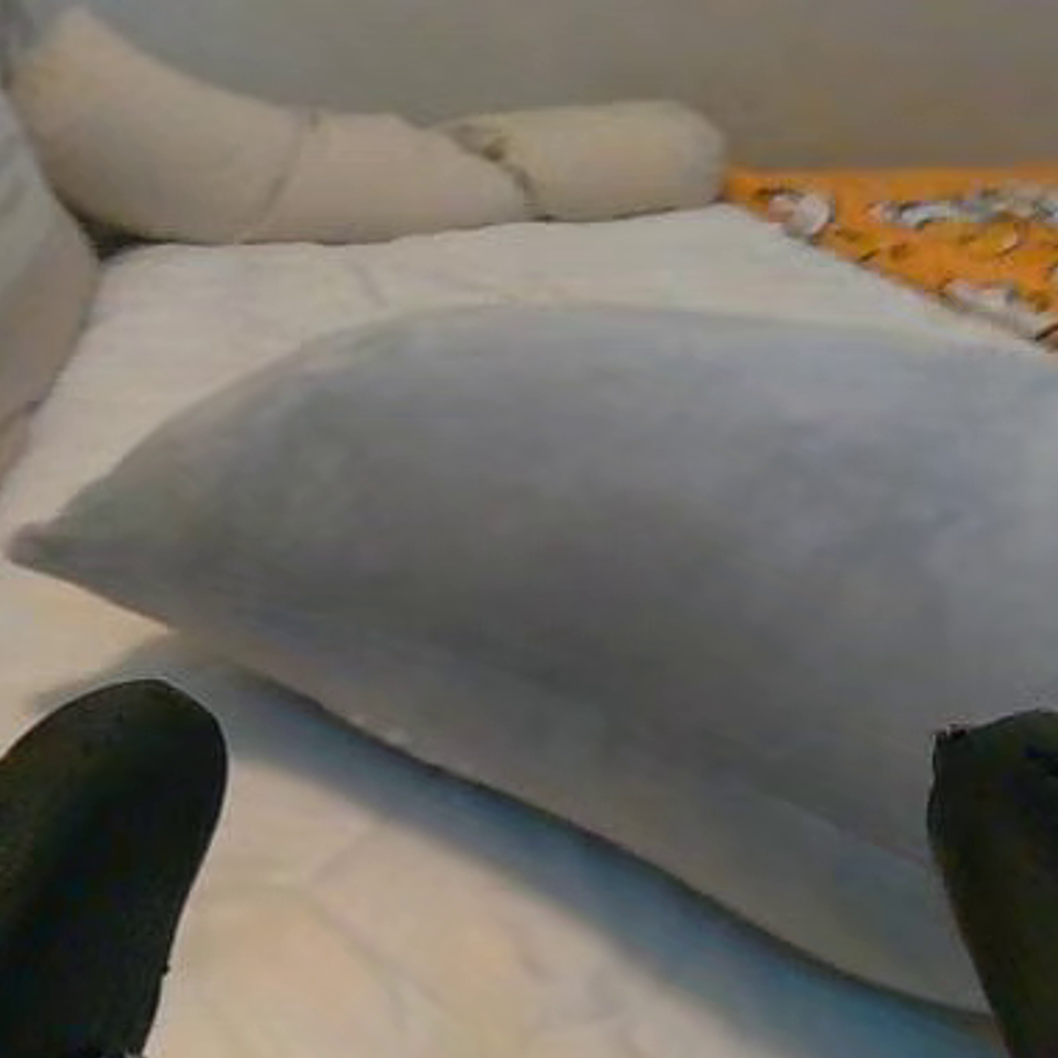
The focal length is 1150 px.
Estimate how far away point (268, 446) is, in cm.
35.1
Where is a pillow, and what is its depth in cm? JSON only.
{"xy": [661, 572], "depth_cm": 27.9}
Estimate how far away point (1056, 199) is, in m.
1.182
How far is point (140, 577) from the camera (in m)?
0.379
